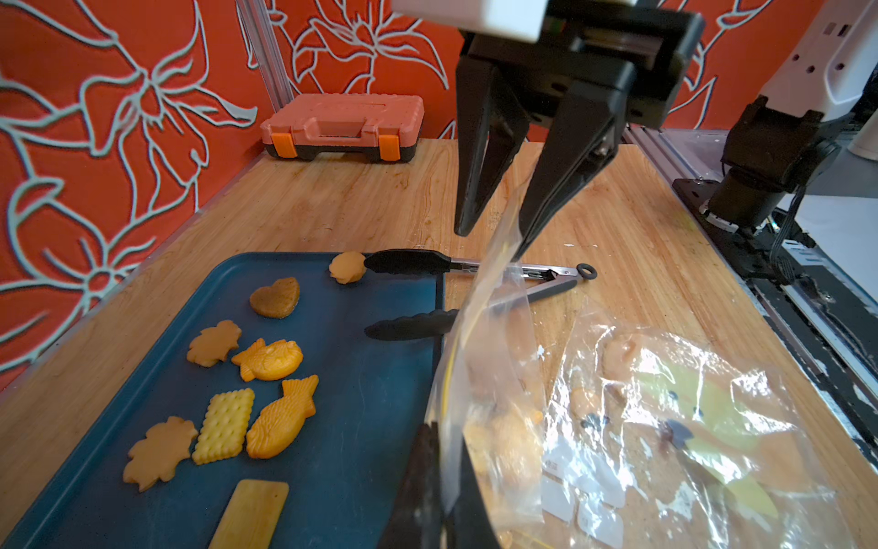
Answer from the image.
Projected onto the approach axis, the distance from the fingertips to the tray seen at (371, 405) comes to 12 cm.
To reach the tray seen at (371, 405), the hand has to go left.
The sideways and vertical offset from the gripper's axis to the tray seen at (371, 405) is 6 cm to the left and 12 cm down.
